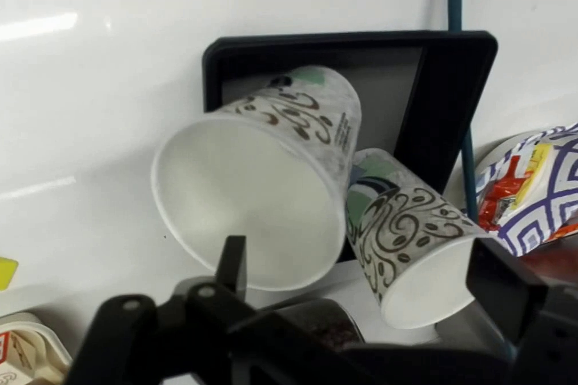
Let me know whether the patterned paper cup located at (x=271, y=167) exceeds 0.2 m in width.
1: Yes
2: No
2
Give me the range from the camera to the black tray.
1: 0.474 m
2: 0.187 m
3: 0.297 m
3
